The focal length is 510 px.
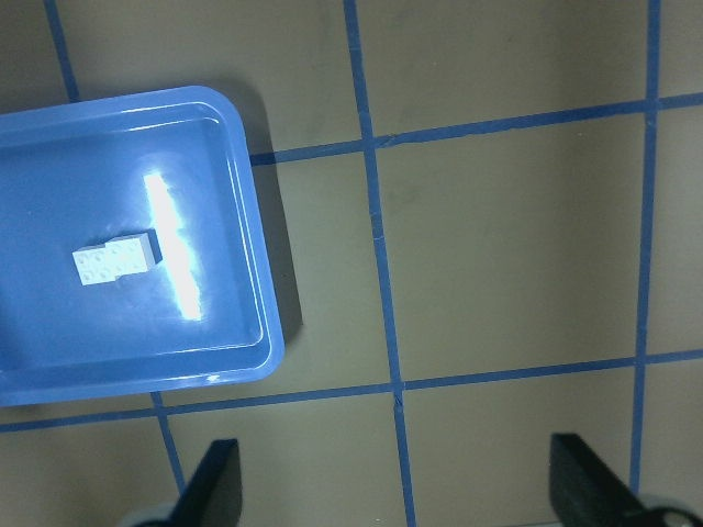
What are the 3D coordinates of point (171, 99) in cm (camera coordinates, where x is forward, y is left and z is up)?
(40.3, 14.8, 12.8)

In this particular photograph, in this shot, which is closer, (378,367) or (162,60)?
(162,60)

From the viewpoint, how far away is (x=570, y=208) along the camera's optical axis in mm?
453

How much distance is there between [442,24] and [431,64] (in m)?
0.031

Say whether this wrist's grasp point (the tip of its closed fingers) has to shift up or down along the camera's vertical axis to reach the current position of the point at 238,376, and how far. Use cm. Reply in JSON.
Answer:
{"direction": "down", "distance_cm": 4.9}

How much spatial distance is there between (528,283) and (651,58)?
213 millimetres

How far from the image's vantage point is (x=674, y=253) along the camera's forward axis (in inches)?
18.23

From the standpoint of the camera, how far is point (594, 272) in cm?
47.1

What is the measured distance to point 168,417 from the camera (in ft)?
1.739

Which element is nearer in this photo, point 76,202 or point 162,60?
point 162,60

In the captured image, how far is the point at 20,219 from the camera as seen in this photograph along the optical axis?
46.8 centimetres

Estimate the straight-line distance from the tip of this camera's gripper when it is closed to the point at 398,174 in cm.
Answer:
31.9

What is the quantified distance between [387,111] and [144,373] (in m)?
0.336

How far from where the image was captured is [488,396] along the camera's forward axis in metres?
0.513

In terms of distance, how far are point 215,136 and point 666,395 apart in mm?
501

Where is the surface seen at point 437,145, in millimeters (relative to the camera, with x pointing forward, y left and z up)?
(439, -69, 99)

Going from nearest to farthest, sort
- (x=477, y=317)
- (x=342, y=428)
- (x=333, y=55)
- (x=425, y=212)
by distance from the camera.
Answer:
(x=333, y=55)
(x=425, y=212)
(x=477, y=317)
(x=342, y=428)

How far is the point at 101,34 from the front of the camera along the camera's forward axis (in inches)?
16.51

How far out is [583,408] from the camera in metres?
0.515

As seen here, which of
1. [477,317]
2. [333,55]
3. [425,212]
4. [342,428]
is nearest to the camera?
[333,55]

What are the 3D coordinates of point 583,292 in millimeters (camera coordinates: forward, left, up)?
(477, -212, -31)

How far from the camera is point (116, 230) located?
0.469 meters

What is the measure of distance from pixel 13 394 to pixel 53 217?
0.181 metres

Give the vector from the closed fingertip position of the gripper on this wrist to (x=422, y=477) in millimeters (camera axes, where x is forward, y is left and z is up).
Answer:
(386, -58, -173)

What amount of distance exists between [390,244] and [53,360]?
0.360 meters

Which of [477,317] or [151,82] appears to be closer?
[151,82]

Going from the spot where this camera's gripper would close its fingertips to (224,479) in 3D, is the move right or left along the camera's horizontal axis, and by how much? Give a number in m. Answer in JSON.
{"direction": "left", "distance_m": 0.044}
